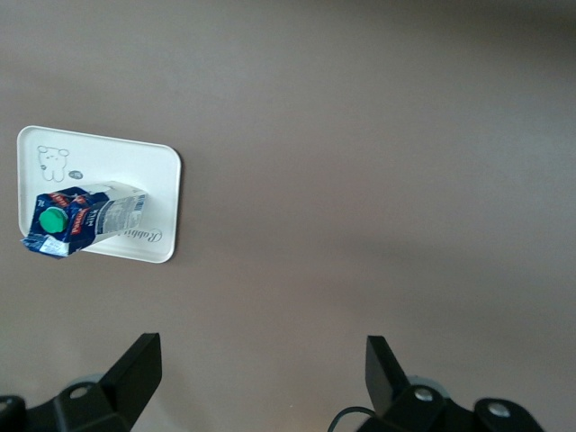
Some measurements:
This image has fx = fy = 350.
Q: how wide would u say the milk @ x=85, y=216 is
A: Edge to edge, the milk @ x=85, y=216 spans 9.0 cm.
Q: What's the real length of the milk @ x=85, y=216, longest dimension?
A: The longest measurement of the milk @ x=85, y=216 is around 19.2 cm.
Q: Camera-to-tray @ x=108, y=153 range?
A: The camera sees the tray @ x=108, y=153 at a depth of 63.2 cm.
Q: How far is the milk @ x=85, y=216 from where the picture was taken?
A: The depth at the milk @ x=85, y=216 is 49.0 cm.
